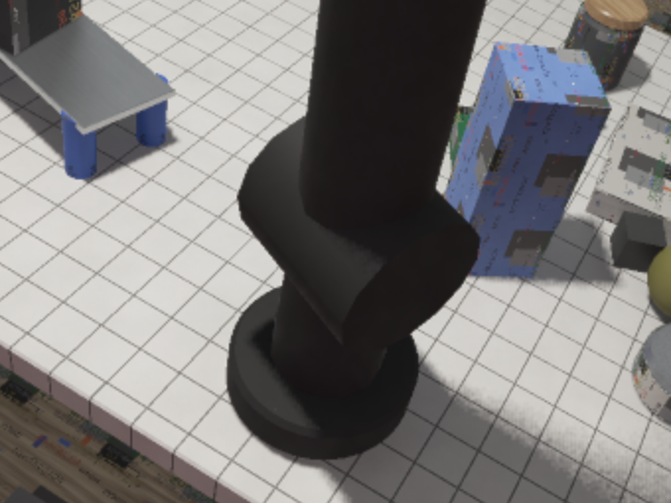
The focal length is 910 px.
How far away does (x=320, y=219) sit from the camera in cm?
51.3

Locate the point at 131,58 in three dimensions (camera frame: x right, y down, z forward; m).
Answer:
(-0.174, -0.166, 0.793)

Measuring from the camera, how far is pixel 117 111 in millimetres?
745

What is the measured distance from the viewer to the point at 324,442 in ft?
2.025

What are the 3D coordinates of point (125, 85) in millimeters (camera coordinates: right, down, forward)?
(-173, -137, 767)

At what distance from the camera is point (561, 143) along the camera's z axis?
662 millimetres

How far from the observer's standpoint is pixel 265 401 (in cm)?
62.1

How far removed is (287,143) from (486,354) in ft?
0.897

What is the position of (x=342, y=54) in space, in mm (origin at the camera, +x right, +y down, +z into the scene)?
(3, -93, 426)

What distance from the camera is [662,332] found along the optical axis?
0.714 m

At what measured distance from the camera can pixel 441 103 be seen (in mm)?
444

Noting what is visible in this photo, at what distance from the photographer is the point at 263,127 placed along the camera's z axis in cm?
85.7

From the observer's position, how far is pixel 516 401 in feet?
2.273
